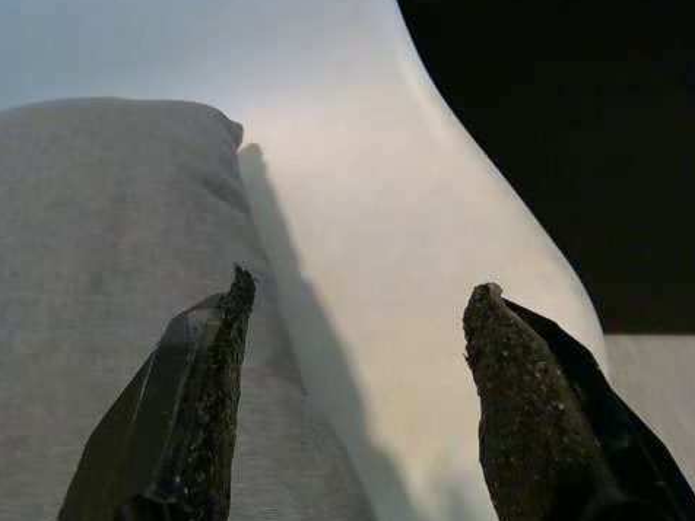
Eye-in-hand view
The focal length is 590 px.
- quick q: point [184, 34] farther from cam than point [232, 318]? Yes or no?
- yes
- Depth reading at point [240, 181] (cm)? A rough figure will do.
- about 36 centimeters
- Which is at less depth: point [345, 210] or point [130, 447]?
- point [130, 447]
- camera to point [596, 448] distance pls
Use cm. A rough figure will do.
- about 8 centimeters
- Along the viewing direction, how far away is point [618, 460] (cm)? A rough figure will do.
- about 7 centimeters
